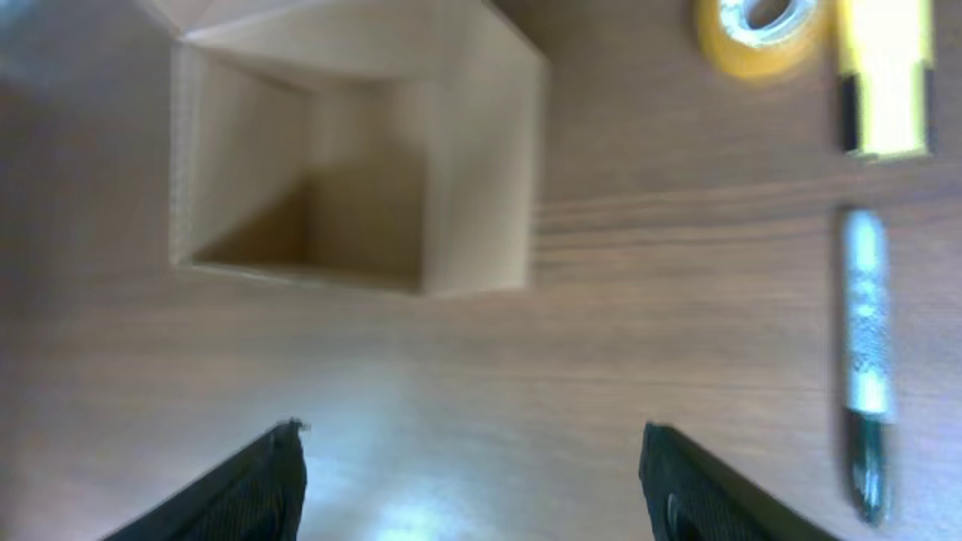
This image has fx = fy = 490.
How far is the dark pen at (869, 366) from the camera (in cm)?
21.7
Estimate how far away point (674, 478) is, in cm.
8.0
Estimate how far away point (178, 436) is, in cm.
47.9
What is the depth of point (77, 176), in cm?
56.5
